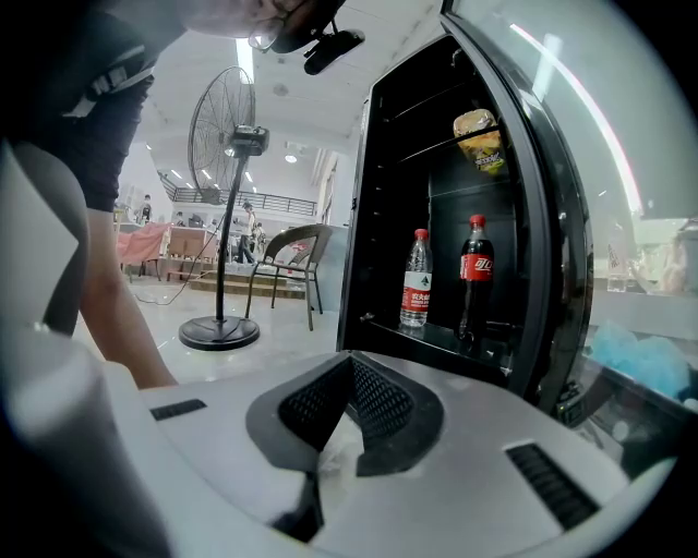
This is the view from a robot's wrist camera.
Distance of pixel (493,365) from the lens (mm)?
~170 millimeters
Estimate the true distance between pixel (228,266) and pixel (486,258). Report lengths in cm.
~298.9 centimeters
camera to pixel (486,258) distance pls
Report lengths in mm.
~249 millimeters
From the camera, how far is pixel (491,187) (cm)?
~37.6 centimeters
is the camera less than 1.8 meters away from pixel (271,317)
yes
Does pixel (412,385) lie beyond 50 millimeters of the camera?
yes
